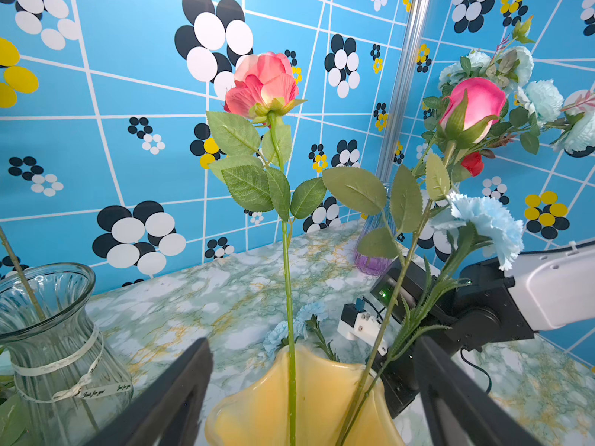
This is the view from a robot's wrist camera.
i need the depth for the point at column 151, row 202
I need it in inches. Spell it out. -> Twenty-one inches.
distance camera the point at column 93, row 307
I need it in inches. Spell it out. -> Twenty-one inches.
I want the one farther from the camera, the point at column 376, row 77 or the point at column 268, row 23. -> The point at column 376, row 77.
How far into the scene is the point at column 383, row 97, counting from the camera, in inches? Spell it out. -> Twenty-nine inches.
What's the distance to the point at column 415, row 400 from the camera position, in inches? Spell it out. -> Seventeen inches.
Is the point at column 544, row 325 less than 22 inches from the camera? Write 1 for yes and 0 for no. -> 1
